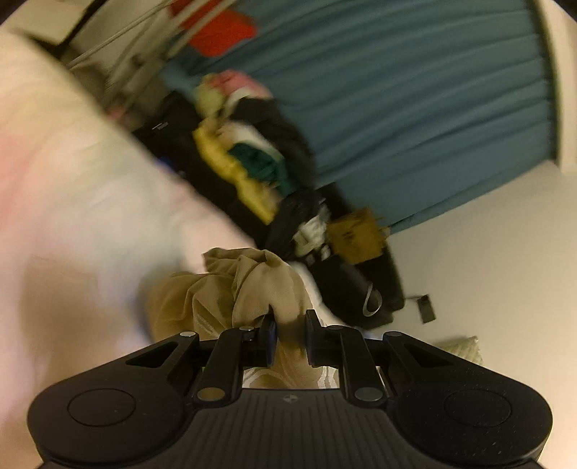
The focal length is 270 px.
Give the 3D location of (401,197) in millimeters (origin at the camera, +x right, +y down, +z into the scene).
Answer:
(746, -361, 1717)

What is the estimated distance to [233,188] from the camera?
0.94 meters

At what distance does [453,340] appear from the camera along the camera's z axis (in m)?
1.26

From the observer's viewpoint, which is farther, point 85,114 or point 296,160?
point 296,160

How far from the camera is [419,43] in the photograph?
916 mm

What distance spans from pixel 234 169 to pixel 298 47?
2.348 feet

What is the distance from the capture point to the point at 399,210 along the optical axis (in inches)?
71.45

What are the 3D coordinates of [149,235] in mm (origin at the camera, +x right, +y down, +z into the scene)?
(-205, -22, 349)

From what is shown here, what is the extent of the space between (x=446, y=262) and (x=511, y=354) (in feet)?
2.45

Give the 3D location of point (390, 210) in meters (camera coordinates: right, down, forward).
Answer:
(0.692, -0.282, 1.816)

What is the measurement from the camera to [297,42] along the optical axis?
0.99 m

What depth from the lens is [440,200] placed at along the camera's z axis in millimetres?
1708

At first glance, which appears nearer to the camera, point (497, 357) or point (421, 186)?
point (497, 357)

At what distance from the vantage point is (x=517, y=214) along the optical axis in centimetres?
132.4

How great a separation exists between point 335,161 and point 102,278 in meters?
1.46

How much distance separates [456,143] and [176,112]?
60.02 inches

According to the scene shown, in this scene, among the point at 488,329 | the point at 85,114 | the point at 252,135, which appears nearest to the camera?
the point at 85,114

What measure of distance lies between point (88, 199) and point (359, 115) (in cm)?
136.5

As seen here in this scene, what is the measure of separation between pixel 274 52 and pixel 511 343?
1920 mm

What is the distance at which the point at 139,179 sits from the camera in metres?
0.36

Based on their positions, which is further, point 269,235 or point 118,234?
point 269,235

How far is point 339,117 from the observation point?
1307mm

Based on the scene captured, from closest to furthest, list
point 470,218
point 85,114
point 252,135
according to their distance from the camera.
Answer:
point 85,114
point 252,135
point 470,218
